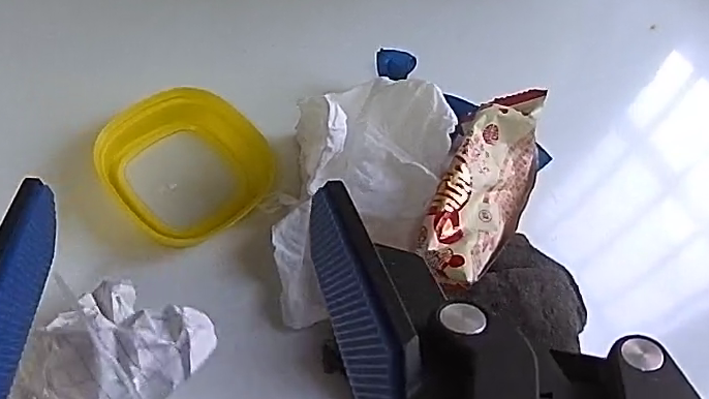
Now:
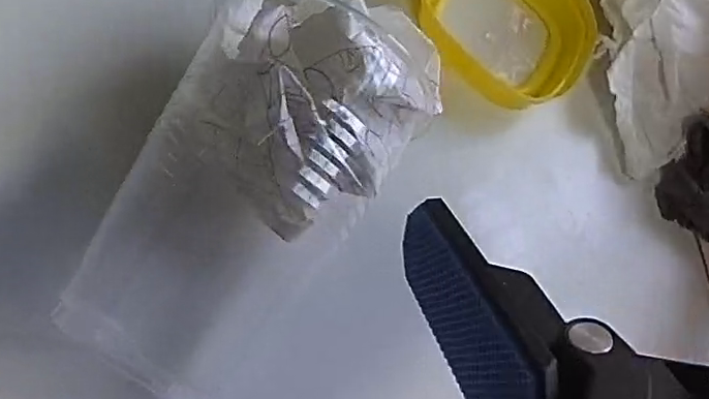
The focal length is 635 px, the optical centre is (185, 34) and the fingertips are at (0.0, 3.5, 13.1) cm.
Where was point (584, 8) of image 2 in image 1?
[271, 167]
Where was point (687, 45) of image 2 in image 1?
[373, 208]
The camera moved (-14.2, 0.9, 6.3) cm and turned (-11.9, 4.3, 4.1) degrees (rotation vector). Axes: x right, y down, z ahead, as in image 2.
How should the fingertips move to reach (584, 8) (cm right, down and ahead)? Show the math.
Same point in image 1: (271, 167)
Lens distortion: too large to triangulate
Depth ≈ 22.0 cm
Right of the camera ≈ 16.1 cm
Down from the camera ≈ -1.0 cm
From the fingertips = (right, down, depth) - fingertips = (16.1, -1.0, 22.0) - (0.0, 3.5, 13.1) = (16.1, -4.5, 8.9) cm
Between the fingers? no
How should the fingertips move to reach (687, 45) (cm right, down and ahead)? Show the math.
Same point in image 1: (373, 208)
Lens distortion: too large to triangulate
Depth ≈ 19.7 cm
Right of the camera ≈ 20.3 cm
Down from the camera ≈ 0.5 cm
From the fingertips = (right, down, depth) - fingertips = (20.3, 0.5, 19.7) - (0.0, 3.5, 13.1) = (20.3, -3.0, 6.6) cm
Between the fingers? no
